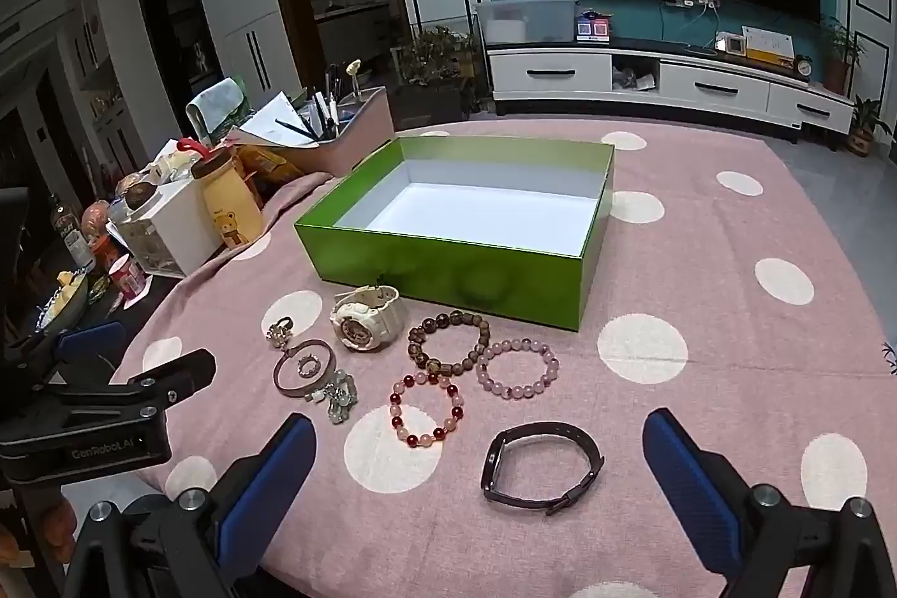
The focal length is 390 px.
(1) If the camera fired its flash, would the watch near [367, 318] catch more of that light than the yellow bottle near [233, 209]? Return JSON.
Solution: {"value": "yes"}
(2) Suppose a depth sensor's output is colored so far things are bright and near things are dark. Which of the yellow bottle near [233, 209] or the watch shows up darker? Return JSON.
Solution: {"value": "the watch"}
